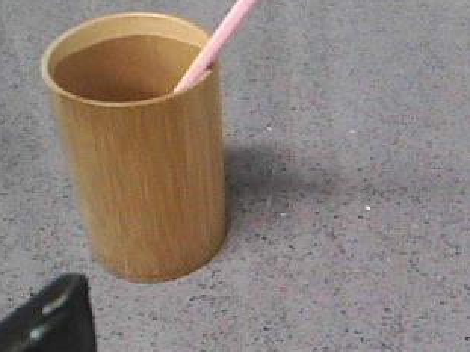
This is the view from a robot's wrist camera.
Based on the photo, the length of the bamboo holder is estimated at 14.6 cm.
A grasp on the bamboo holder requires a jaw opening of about 7.5 cm.
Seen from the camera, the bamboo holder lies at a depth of 34.6 cm.
